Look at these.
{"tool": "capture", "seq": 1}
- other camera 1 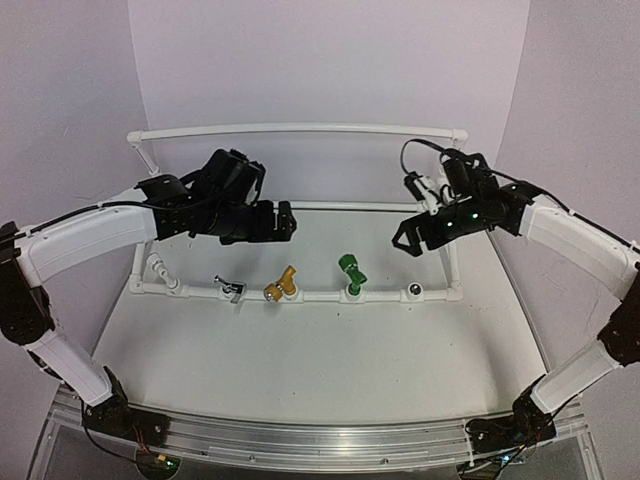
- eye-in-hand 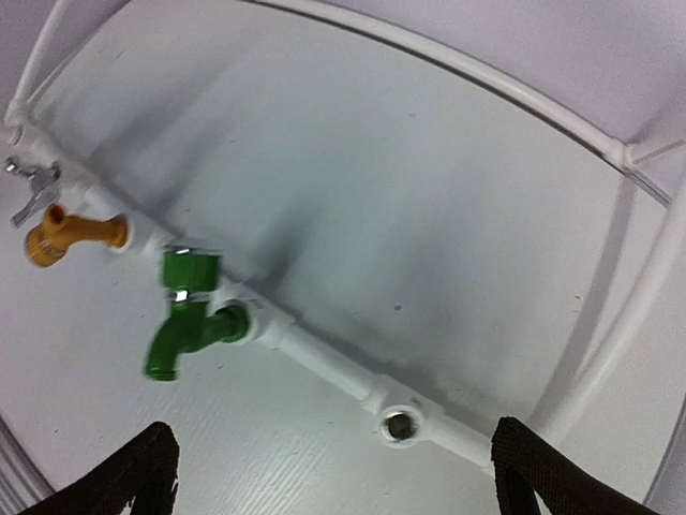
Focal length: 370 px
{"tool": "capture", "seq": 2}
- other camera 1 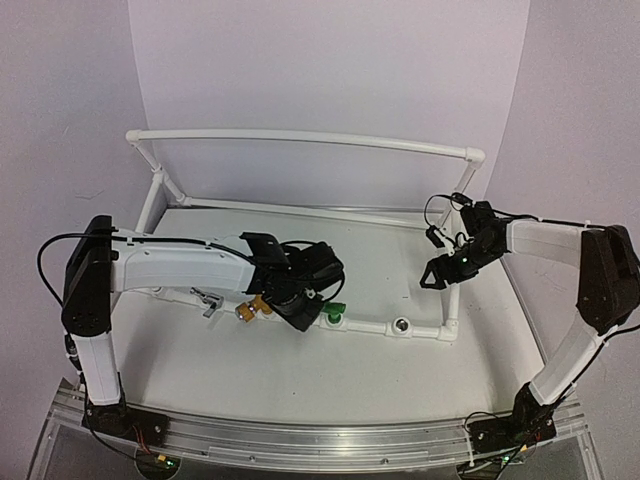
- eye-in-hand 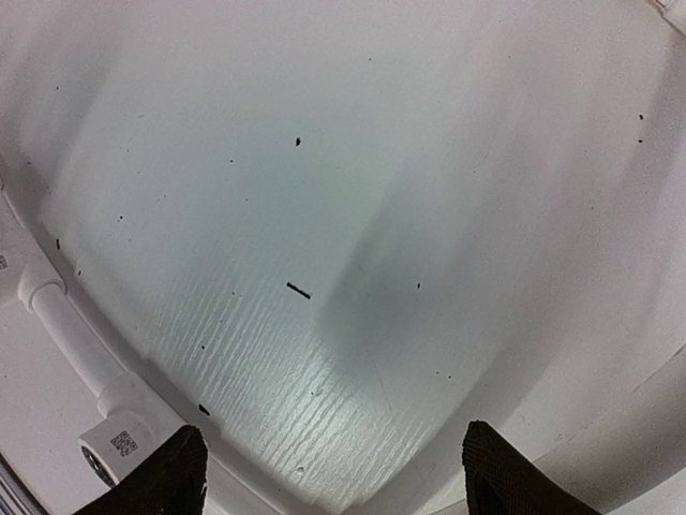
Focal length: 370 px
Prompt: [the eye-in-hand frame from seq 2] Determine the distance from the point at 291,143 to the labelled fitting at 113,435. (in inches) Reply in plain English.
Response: The estimated distance from the labelled fitting at 113,435 to the point at 291,143 is 6.7 inches.

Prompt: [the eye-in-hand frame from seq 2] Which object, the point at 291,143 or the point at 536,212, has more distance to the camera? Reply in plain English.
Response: Given the point at 291,143 and the point at 536,212, the farther one from the lens is the point at 291,143.

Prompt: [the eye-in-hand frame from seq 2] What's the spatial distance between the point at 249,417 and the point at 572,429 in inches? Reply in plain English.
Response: The distance separating the point at 249,417 and the point at 572,429 is roughly 6.8 inches.

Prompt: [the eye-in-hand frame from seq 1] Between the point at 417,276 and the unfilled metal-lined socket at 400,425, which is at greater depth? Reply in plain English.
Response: Between the point at 417,276 and the unfilled metal-lined socket at 400,425, the greater distance from the camera belongs to the point at 417,276.

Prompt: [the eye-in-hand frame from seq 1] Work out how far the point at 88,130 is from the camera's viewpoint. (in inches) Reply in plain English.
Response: The scene depth at the point at 88,130 is 17.0 inches.

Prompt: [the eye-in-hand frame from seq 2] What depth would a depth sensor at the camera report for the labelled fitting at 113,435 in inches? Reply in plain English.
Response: The depth of the labelled fitting at 113,435 is 5.4 inches.

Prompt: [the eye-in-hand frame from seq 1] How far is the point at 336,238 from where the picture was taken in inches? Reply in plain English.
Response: The camera's distance to the point at 336,238 comes out to 14.1 inches.

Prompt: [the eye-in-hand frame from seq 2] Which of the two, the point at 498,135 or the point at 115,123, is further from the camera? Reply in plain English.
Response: Out of the point at 498,135 and the point at 115,123, the one further from the camera is the point at 115,123.

